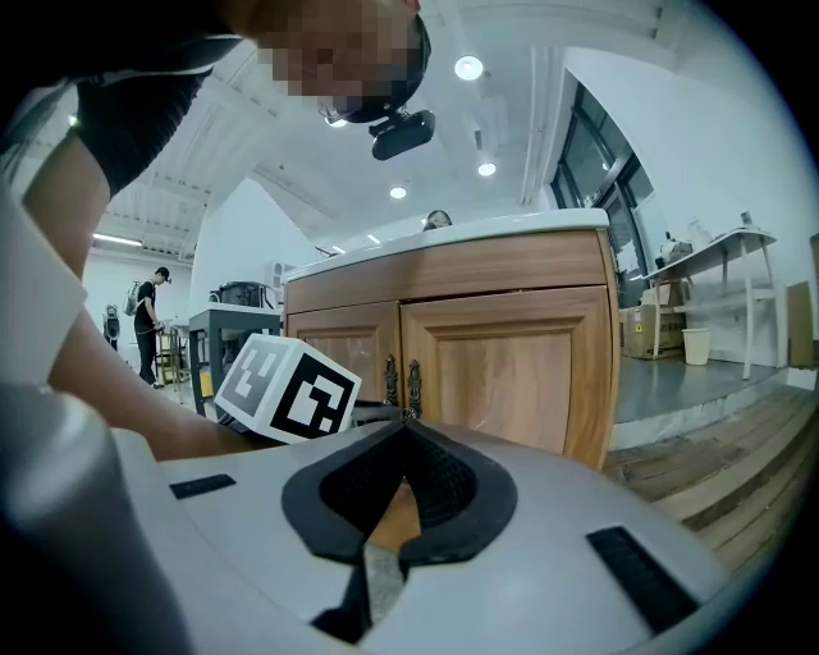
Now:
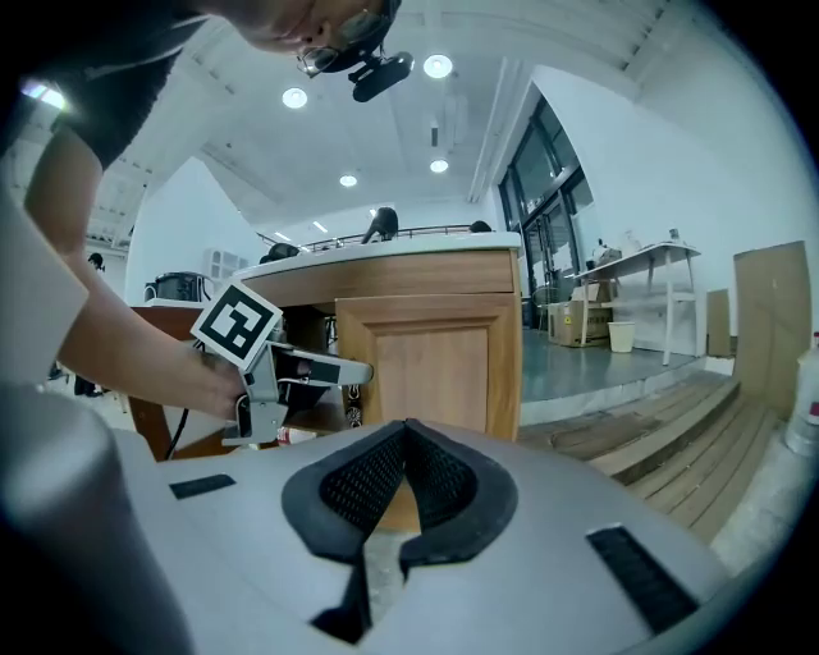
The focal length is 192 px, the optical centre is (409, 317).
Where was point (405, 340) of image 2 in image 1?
[469, 346]
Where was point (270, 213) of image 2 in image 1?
[327, 228]
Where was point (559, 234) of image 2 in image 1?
[621, 232]
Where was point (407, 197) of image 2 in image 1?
[458, 204]
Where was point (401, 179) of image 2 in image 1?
[450, 187]
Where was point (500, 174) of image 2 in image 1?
[551, 171]
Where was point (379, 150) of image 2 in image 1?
[425, 160]
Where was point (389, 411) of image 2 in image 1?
hidden
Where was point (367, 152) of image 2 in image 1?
[414, 163]
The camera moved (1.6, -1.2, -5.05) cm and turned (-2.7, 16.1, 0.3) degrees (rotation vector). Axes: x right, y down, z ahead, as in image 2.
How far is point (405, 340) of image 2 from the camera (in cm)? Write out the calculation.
In image 1: (469, 346)
Lens distortion: small
Corrected for the turn = (469, 346) rotated by (2.7, -16.1, -0.3) degrees = (413, 335)
Disparity in x = 413 - 405 = 8 px, too small to triangulate
Estimated depth ≈ 31.8 cm
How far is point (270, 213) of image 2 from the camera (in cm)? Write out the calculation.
In image 1: (327, 228)
Lens distortion: too large to triangulate
Estimated depth ≈ 621.9 cm
